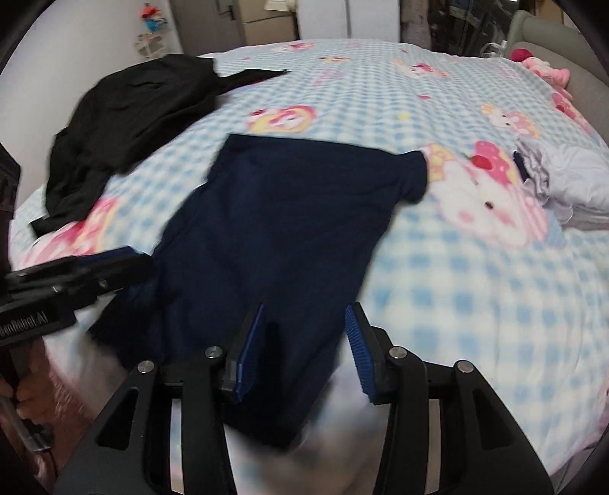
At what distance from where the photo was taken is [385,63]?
0.524 metres

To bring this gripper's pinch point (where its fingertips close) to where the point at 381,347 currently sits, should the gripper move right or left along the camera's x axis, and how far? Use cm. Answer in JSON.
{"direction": "right", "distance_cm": 2.8}

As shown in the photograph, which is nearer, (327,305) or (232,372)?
(232,372)

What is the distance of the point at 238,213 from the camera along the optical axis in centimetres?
19.3

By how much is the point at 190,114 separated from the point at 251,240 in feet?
1.162

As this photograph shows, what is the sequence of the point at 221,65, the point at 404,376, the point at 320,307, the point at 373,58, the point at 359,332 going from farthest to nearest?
1. the point at 221,65
2. the point at 373,58
3. the point at 320,307
4. the point at 359,332
5. the point at 404,376

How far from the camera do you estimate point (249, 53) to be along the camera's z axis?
795mm

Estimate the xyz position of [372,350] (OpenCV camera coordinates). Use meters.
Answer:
(0.025, 0.037, 0.076)

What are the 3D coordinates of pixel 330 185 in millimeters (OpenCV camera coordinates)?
(24, -55, 203)

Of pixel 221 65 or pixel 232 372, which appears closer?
pixel 232 372

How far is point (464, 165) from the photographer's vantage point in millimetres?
223

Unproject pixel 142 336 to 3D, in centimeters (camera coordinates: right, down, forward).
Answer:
(-10.5, 5.8, 11.8)

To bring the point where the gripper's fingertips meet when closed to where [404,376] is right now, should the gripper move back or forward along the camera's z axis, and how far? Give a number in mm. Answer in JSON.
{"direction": "back", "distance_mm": 68}

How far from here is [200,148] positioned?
11.23 inches

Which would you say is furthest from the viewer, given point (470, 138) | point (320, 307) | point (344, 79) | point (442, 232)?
point (344, 79)

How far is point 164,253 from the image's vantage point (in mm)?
171

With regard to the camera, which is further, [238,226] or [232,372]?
[238,226]

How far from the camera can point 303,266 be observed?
15.6 centimetres

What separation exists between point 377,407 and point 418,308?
0.213ft

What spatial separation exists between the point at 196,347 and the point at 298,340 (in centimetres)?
6.2

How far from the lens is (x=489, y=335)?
0.106 m

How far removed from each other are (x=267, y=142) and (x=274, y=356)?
220mm

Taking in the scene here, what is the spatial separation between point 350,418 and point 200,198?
0.712 feet

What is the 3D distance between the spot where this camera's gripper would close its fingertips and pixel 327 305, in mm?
17

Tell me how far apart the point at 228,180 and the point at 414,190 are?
178mm

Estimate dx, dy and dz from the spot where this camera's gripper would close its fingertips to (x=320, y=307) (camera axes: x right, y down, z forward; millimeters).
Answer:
(10, -1, 10)

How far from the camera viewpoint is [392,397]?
0.059m
